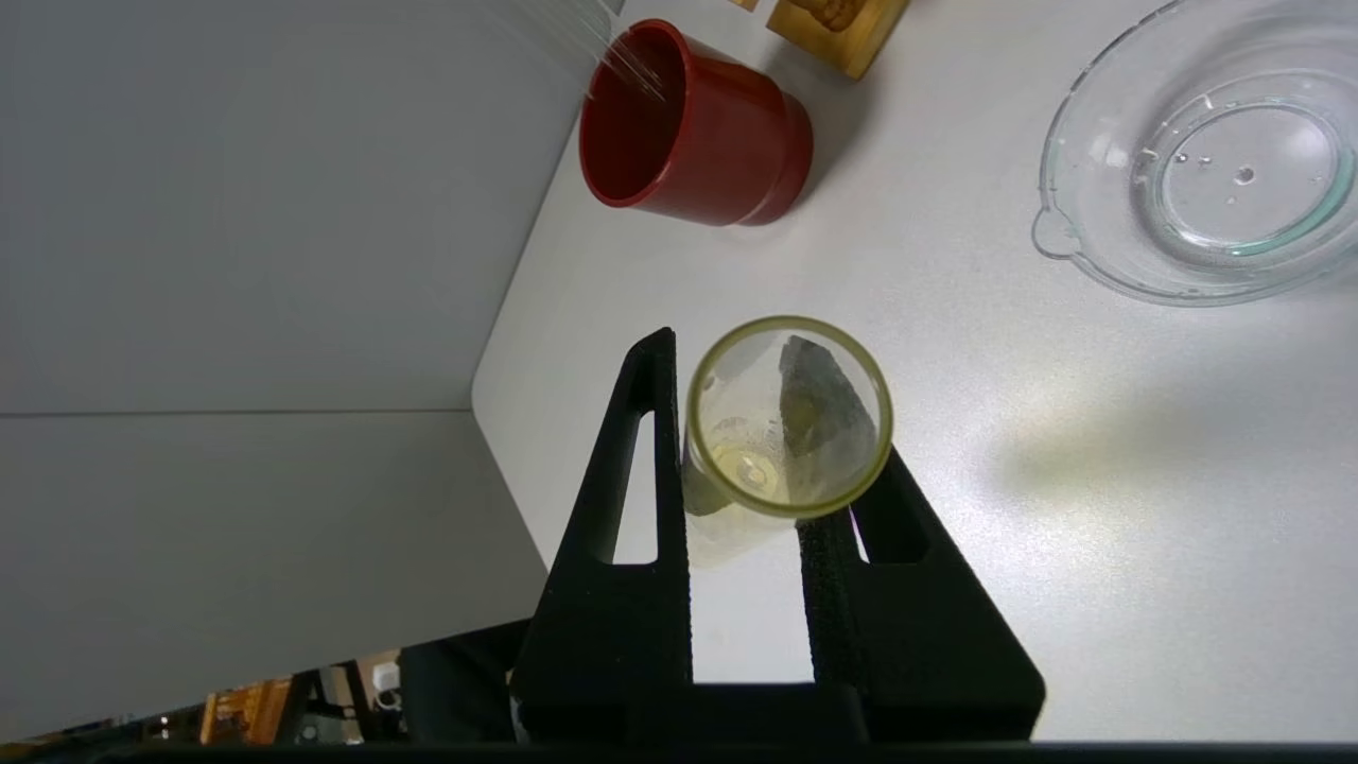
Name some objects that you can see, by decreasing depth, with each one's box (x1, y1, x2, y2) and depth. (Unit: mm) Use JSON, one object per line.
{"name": "red cup", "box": [579, 19, 813, 226], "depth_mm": 358}
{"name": "clear glass bowl", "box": [1032, 0, 1358, 306], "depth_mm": 216}

